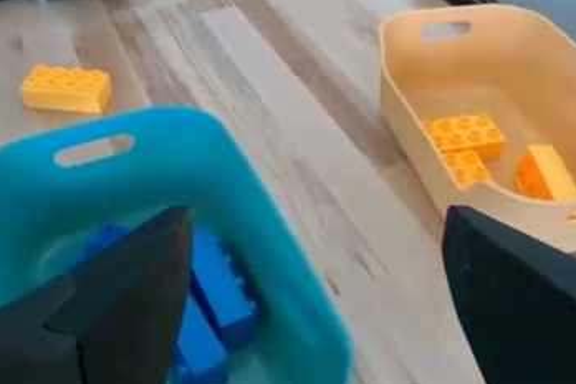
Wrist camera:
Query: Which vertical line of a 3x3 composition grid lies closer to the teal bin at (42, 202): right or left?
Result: left
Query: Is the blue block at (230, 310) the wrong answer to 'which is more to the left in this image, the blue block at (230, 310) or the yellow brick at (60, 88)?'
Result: yes
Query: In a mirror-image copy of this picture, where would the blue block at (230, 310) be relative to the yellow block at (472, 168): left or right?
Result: right
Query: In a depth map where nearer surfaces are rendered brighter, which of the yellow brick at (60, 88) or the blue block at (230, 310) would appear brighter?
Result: the blue block
